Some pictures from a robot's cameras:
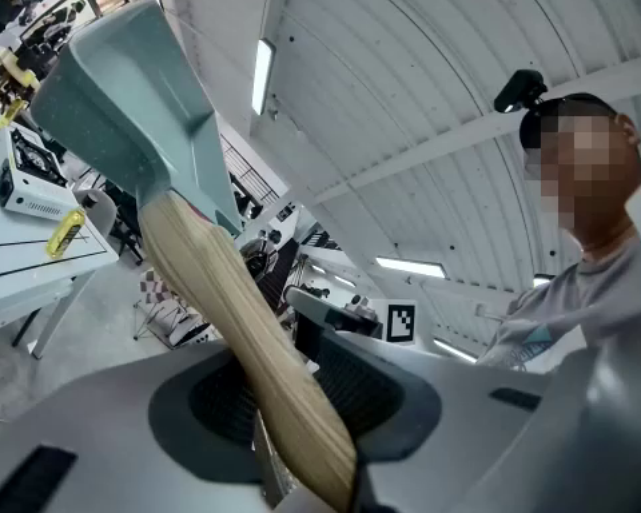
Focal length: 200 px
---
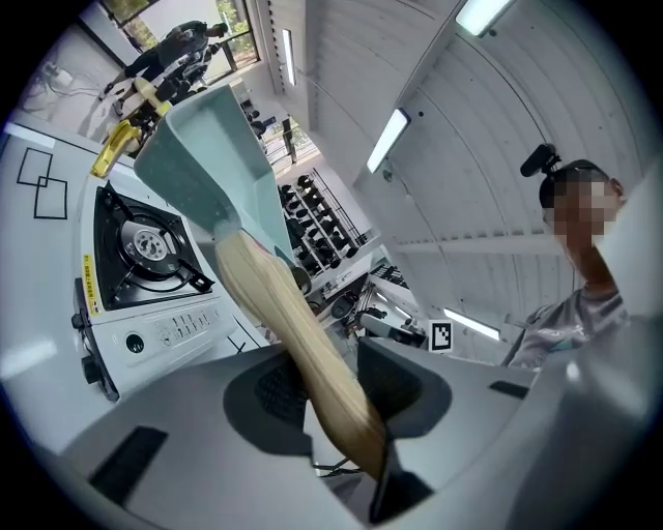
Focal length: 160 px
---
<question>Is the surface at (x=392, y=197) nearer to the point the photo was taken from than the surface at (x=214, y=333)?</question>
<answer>no</answer>
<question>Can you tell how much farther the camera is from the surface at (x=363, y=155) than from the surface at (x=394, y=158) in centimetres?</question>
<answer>56 cm</answer>
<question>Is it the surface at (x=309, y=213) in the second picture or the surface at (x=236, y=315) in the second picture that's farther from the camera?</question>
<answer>the surface at (x=309, y=213) in the second picture</answer>
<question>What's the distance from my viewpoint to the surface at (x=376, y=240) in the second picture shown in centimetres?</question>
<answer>375 cm</answer>
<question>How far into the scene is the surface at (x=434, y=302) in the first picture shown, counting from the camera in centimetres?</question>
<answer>387 cm</answer>
